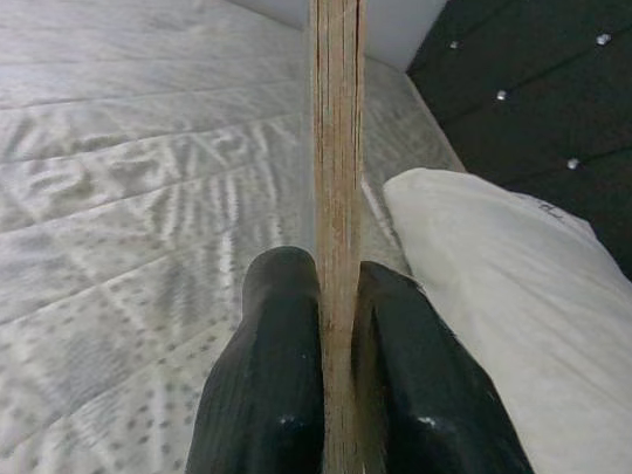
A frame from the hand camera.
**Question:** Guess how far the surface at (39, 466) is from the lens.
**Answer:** ~0.327 m.

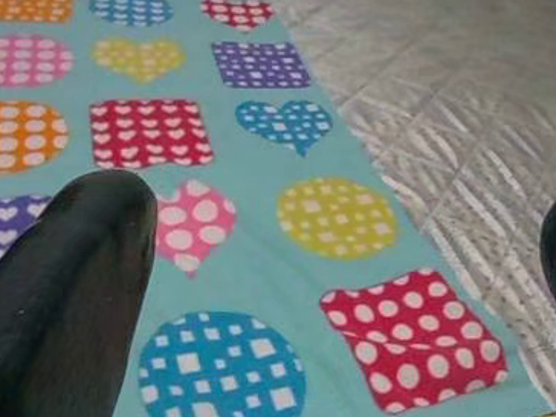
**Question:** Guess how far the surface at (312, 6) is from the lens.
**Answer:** ~1.088 m.

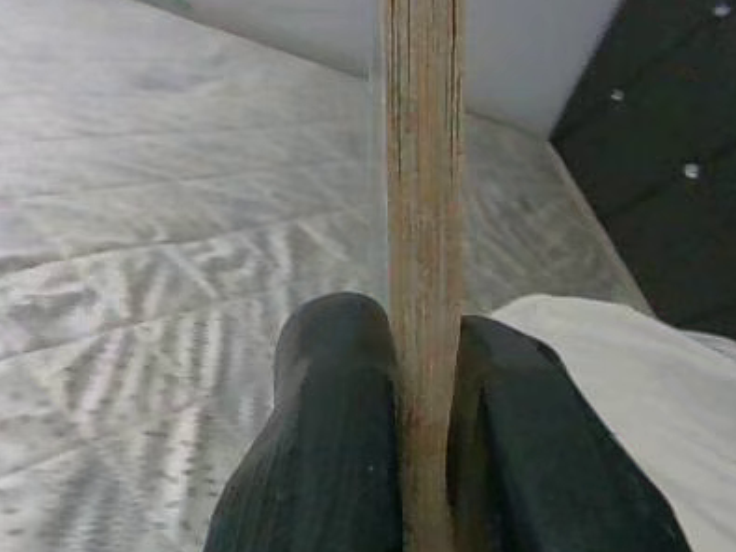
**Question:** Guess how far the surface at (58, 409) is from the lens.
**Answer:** ~0.521 m.

